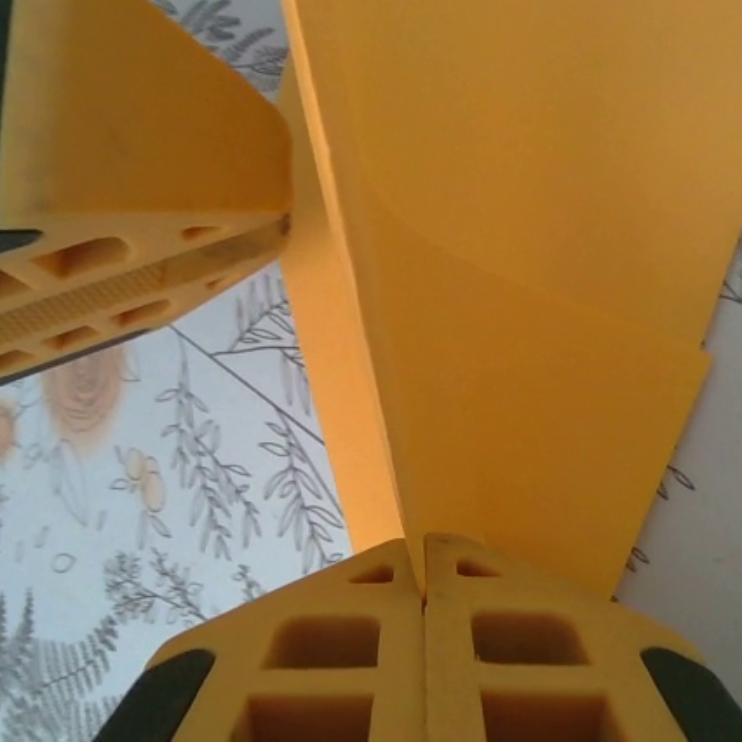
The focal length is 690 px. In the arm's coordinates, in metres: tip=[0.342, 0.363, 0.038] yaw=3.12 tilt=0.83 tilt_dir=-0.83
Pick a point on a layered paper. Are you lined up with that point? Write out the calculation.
Layered paper: pixel (559, 168)
Going straight down, the gripper lands at: (505, 544)
Offset right in the image ≈ 0.016 m
Offset up in the image ≈ 0.057 m
Image right, in the arm's axes = (cos(yaw), sin(yaw)) = (cos(3.12), sin(3.12)) = (-1.000, 0.022)
Image up, in the arm's axes = (-sin(yaw), cos(yaw)) = (-0.022, -1.000)
Move = offset right × image right + offset up × image up = 0.016 × (-1.000, 0.022) + 0.057 × (-0.022, -1.000) = (-0.017, -0.057) m
New position = tip + move = (0.342, 0.363) + (-0.017, -0.057) = (0.325, 0.306) m
Length of the move = √((-0.017)² + (-0.057)²) = 0.059 m
Lined up (within 0.02 m)? 0.059 ≥ 0.02, so no
